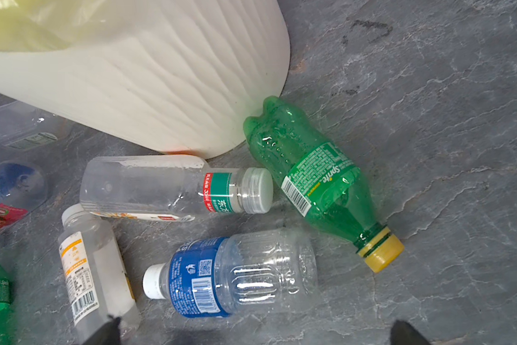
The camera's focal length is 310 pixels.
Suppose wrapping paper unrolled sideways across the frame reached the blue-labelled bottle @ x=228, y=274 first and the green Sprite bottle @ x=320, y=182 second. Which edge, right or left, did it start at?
left
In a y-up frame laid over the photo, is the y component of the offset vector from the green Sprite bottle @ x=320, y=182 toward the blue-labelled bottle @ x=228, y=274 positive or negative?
negative
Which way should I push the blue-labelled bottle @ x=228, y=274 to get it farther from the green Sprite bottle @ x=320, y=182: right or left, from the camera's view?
left
